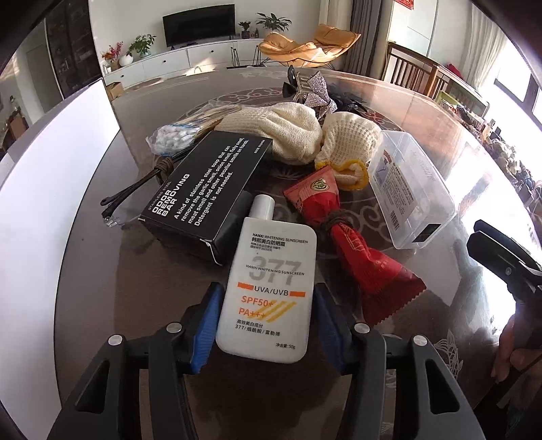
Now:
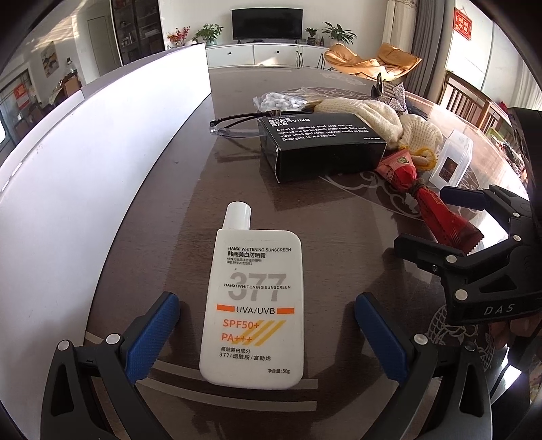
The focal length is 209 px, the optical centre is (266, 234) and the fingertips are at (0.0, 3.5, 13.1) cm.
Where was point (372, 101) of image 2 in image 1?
[281, 105]
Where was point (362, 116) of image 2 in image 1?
[265, 131]
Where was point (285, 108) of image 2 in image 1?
[175, 144]
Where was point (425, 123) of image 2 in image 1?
[356, 121]
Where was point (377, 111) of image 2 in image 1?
[286, 119]
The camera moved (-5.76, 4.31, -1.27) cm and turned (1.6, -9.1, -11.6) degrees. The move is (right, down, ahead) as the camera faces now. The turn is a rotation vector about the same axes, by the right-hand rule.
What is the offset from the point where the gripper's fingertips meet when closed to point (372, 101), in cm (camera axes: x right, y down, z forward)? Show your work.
In image 1: (281, 105)
Lens distortion: too large to triangulate
Estimated depth: about 18.2 cm
Right of the camera: about 12.3 cm
Down from the camera: about -15.4 cm
Offset = (right, down, depth) - fingertips = (12.3, -15.4, 18.2) - (0.0, 3.5, 13.1) = (12.3, -18.9, 5.1) cm
Between the fingers? no
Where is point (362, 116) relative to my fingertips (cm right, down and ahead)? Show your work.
In image 1: (265, 131)
Lens distortion: too large to triangulate
Estimated depth: about 17.4 cm
Right of the camera: about 10.0 cm
Down from the camera: about -12.2 cm
Offset = (right, down, depth) - fingertips = (10.0, -12.2, 17.4) - (0.0, 3.5, 13.1) = (10.0, -15.7, 4.3) cm
Between the fingers? no
